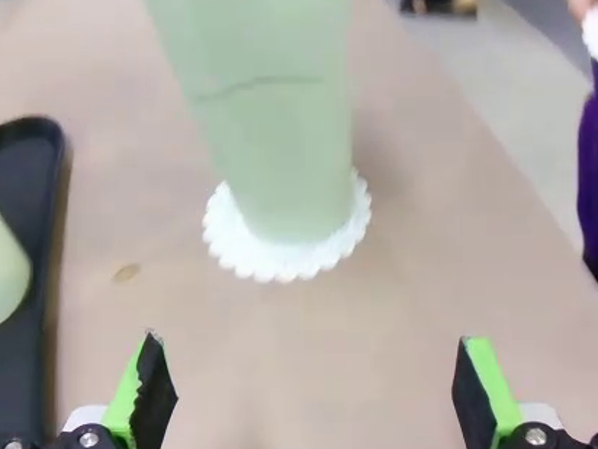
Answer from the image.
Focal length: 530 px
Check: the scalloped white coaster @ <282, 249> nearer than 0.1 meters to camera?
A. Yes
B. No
B
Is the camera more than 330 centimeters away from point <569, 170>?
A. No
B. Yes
A
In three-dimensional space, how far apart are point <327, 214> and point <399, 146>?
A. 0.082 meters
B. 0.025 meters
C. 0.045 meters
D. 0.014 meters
A
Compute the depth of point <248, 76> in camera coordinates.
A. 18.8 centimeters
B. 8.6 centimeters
A
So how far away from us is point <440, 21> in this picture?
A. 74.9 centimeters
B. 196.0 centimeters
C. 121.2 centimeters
B
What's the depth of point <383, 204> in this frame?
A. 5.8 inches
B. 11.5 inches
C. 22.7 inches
B
